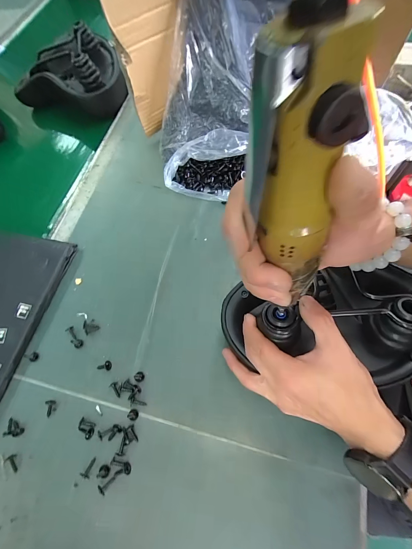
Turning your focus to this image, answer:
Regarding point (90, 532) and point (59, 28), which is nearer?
point (90, 532)

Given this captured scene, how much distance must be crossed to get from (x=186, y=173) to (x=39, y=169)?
0.452 metres

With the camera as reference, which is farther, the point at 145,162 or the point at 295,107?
the point at 145,162

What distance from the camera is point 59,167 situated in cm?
69.2

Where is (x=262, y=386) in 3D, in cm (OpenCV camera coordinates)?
(6.1, 12.1, 28.1)

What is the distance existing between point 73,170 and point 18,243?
360 millimetres

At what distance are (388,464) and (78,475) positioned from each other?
334 mm

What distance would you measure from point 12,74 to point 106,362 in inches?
50.82

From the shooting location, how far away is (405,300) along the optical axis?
0.822ft

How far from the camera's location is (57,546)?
0.290m

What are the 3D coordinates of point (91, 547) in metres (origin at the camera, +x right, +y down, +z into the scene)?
(-0.127, 0.303, 0.288)

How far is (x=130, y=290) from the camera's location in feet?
1.371

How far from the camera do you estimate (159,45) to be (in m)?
0.439

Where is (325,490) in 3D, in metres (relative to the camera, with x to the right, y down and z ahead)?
(0.134, 0.242, 0.290)

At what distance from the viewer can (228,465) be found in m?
0.309

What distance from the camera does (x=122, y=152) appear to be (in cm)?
54.6

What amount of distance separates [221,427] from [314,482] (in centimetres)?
11.7

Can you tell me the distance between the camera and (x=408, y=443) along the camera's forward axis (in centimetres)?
21.7

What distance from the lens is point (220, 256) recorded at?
42.5 cm

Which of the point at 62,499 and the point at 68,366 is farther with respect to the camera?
the point at 68,366

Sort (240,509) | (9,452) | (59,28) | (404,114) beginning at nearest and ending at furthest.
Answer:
(240,509)
(9,452)
(404,114)
(59,28)

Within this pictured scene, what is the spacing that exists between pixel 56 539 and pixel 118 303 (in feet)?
0.920

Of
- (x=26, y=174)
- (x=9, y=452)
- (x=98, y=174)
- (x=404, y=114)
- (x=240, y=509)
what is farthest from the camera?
(x=26, y=174)
